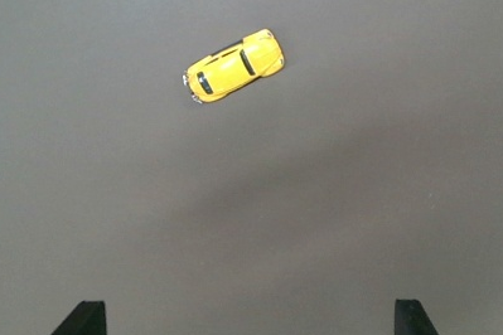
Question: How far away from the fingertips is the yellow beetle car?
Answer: about 0.376 m

